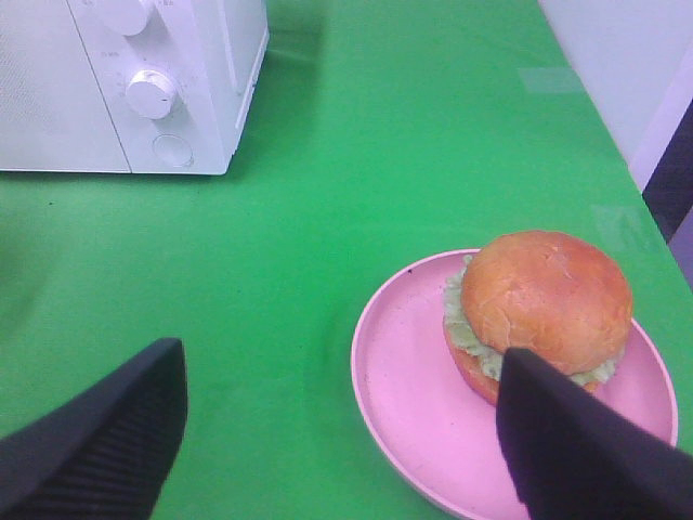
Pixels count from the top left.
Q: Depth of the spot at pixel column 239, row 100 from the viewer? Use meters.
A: approx. 0.537 m
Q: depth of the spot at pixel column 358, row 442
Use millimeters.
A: approx. 349 mm
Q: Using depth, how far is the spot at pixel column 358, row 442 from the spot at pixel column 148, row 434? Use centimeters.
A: approx. 27.3 cm
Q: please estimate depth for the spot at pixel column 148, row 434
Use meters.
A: approx. 0.097 m
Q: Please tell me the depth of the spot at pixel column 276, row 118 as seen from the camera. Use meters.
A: approx. 0.601 m
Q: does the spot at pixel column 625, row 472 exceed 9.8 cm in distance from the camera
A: nope
